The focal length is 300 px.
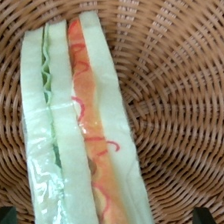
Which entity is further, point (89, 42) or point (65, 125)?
point (89, 42)

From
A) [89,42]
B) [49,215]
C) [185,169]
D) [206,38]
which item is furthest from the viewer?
[185,169]

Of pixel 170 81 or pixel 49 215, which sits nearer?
pixel 49 215

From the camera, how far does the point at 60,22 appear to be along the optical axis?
19.2 cm

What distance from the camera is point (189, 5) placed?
188mm

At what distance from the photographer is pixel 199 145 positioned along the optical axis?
21.9cm

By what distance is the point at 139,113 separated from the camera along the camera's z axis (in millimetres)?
211

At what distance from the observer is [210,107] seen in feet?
0.690

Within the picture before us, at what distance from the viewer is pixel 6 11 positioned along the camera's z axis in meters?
0.193

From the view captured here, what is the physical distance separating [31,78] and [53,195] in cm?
6.4

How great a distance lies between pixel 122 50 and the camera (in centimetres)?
20.0

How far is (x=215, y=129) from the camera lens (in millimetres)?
214

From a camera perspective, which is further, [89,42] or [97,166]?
[89,42]

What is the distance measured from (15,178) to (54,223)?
0.117 m

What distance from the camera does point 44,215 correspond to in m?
0.126

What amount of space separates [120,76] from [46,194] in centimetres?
10.1

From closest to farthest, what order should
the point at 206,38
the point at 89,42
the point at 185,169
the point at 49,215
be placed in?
the point at 49,215 → the point at 89,42 → the point at 206,38 → the point at 185,169

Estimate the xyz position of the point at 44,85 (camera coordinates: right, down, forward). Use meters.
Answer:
(-0.034, -0.013, 0.155)

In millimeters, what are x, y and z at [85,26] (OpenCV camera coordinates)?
(-15, -50, 175)

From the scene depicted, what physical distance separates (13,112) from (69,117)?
8.4 cm

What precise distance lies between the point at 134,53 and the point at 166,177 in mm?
98

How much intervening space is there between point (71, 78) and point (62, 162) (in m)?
0.045

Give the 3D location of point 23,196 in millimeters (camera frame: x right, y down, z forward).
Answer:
(-69, 66, 236)
